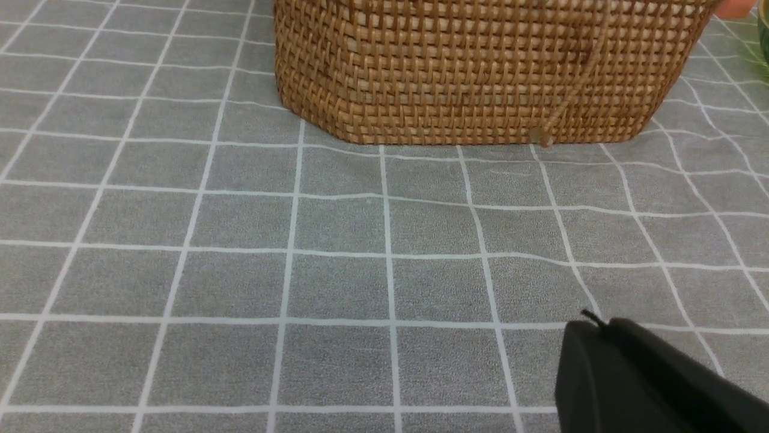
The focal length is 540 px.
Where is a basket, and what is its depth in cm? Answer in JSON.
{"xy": [480, 66], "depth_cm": 30.0}
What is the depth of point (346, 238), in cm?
27.5
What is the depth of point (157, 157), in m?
0.300
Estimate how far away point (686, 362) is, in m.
0.095
